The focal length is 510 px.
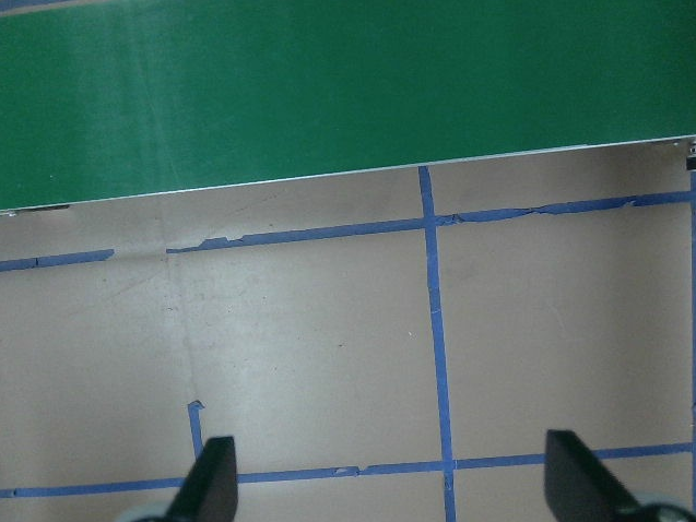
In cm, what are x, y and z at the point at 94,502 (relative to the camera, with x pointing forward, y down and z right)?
(53.0, 25.4, -26.6)

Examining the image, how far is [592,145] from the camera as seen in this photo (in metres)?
0.376

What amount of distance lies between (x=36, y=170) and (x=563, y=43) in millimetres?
420

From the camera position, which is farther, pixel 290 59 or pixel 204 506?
pixel 290 59

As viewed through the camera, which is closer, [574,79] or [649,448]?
[574,79]

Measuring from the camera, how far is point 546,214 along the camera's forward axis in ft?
1.510

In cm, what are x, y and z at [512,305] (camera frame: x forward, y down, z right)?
(47.4, 4.2, 15.5)

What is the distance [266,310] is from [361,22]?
26.8 centimetres

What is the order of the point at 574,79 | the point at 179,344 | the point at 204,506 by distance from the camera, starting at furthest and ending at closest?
the point at 179,344
the point at 574,79
the point at 204,506

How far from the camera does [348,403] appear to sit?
19.60 inches

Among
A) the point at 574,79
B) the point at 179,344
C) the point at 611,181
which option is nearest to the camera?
the point at 574,79

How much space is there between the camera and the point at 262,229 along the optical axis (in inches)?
18.82

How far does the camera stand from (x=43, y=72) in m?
0.395

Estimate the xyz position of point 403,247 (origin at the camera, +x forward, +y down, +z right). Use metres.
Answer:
(0.472, -0.013, 0.052)

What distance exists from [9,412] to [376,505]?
389 mm

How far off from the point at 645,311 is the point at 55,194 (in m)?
0.525

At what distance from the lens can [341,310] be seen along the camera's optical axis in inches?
19.08

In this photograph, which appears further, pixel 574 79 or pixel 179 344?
pixel 179 344

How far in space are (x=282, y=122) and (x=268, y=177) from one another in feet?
0.142

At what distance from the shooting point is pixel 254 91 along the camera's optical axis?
15.28 inches

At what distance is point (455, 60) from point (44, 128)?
12.78 inches

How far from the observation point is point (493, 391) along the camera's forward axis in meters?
0.487

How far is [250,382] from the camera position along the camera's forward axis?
0.501 metres
